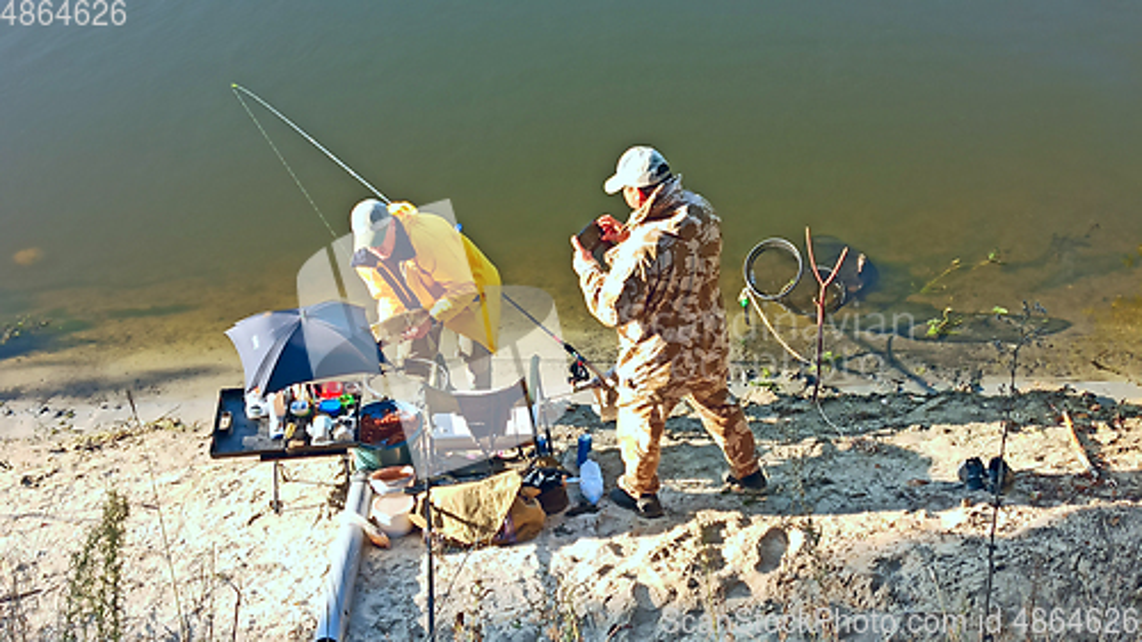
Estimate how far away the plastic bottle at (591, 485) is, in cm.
519.1
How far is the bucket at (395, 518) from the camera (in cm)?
493.8
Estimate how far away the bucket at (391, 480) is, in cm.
513.7
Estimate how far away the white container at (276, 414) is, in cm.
523.0
